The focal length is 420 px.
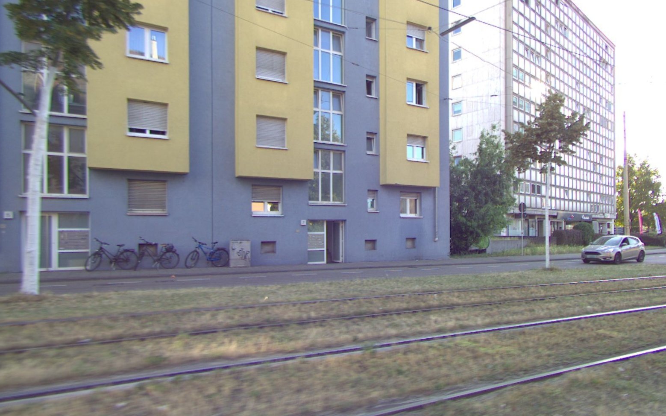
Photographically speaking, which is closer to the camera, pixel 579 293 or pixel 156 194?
pixel 579 293

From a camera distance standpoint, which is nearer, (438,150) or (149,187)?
(149,187)

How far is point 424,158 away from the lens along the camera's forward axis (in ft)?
72.4

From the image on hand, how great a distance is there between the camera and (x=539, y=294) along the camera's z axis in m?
8.45

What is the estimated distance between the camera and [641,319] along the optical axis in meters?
5.96

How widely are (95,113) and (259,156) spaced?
5.93 meters

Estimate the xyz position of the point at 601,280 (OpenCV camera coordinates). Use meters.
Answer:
(7.33, 1.90, 10.99)

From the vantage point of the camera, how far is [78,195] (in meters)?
15.9

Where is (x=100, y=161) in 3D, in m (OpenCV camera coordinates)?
(-8.18, -1.55, 15.51)

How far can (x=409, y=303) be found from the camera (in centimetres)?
753

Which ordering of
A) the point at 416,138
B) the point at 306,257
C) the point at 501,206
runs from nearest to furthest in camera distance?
1. the point at 306,257
2. the point at 416,138
3. the point at 501,206

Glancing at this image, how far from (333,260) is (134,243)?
899 centimetres

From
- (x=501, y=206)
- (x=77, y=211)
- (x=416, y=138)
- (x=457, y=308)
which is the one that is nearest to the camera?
(x=457, y=308)

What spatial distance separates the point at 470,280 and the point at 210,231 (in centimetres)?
1085

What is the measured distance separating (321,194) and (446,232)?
25.7 ft

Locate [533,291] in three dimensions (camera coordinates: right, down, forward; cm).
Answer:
(444, 177, 900)

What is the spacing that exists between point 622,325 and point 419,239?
16610 millimetres

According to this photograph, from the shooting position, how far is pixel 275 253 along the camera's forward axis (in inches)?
739

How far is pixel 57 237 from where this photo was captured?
15.6 metres

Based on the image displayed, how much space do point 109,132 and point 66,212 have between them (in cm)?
319

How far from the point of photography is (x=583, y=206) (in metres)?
58.7

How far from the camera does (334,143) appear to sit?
20.5 meters

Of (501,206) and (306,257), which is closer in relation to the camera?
(306,257)
